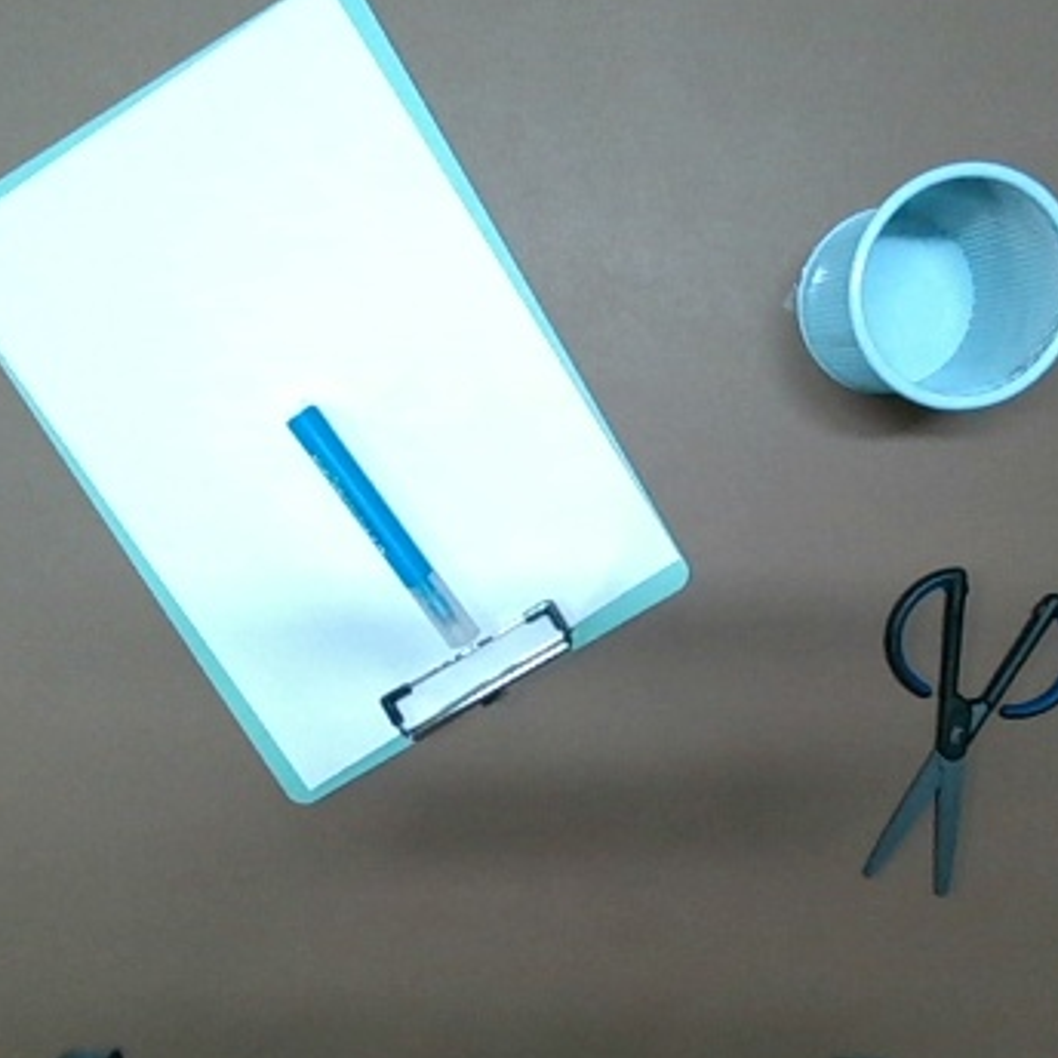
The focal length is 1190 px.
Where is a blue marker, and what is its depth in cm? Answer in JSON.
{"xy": [361, 505], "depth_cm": 53.8}
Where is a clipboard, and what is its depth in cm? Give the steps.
Location: (189, 256)
Opposite edges: (130, 100), (491, 701)
Size in the image = √((491 - 130)² + (701 - 100)²) = 701 px
Actual size ≈ 30.9 cm
Distance = focal length × actual size / size in the image = 1190 × 30.9 / 701 = 52.5 cm
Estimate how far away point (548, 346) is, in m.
0.54
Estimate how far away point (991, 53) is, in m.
0.52
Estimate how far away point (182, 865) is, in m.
0.58
